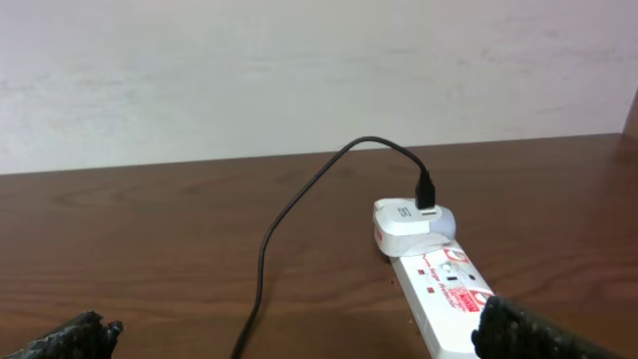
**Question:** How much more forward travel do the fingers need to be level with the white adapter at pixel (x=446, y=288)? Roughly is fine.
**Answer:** Approximately 18 centimeters.

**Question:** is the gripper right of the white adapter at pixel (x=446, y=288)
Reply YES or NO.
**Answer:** NO.

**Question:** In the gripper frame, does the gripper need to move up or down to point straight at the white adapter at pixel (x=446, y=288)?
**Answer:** Down.

